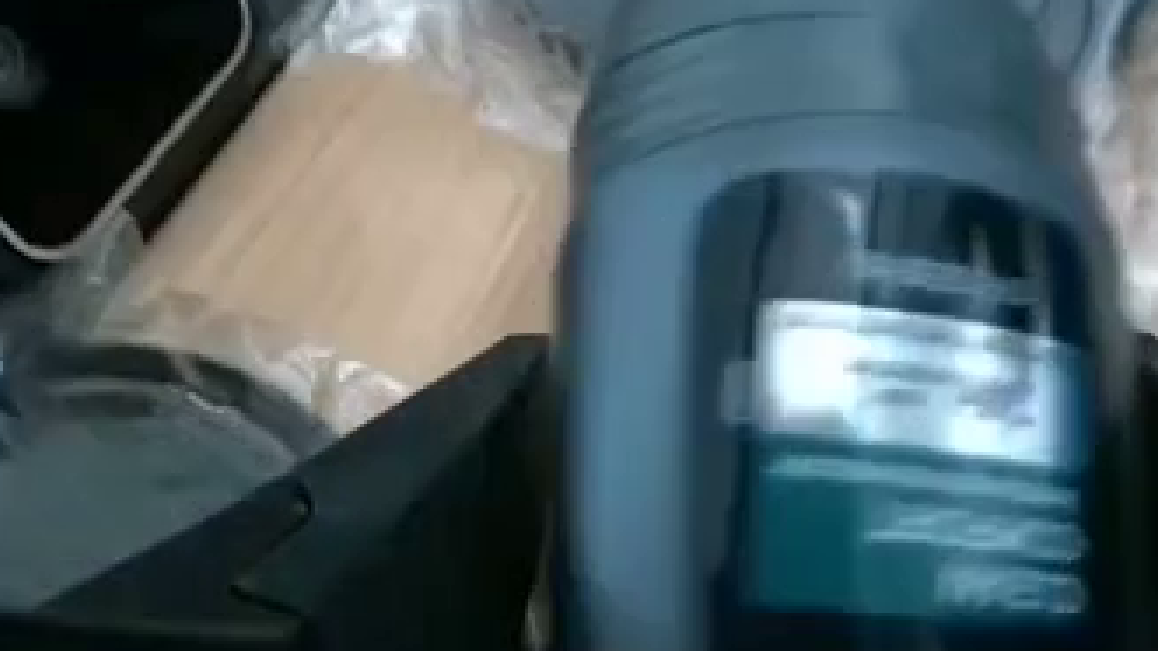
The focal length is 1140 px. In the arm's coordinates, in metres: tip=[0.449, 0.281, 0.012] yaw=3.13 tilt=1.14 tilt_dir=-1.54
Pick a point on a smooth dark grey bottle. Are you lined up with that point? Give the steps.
Smooth dark grey bottle: at (848, 610)
Going straight down, the gripper lands at: (822, 376)
Offset right in the picture ≈ 0.000 m
Offset up in the picture ≈ -0.033 m
Picture right, in the arm's axes = (cos(yaw), sin(yaw)) = (cos(3.13), sin(3.13)) = (-1.000, 0.012)
Picture up, in the arm's axes = (-sin(yaw), cos(yaw)) = (-0.012, -1.000)
Move = offset right × picture right + offset up × picture up = 0.000 × (-1.000, 0.012) + (-0.033) × (-0.012, -1.000) = (0.000, 0.033) m
Target = tip + move = (0.449, 0.281) + (0.000, 0.033) = (0.449, 0.314) m
Length of the move = √(0.000² + 0.033²) = 0.033 m
Lined up (within 0.02 m)? 0.033 ≥ 0.02, so no
